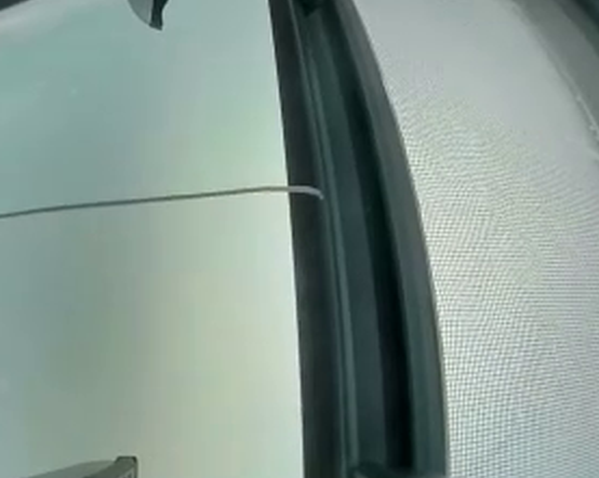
If I'm looking through this camera, how far away is the spot at pixel 189,308 in metres?
0.176
How far is it from the spot at pixel 9,139 over to the spot at pixel 189,308 in metres?
0.222
How far apart are the spot at pixel 249,208 and the spot at pixel 14,98 in real space, point to point in metres?
0.256
What's the range from the camera to the spot at pixel 14,98 in metres?
0.230
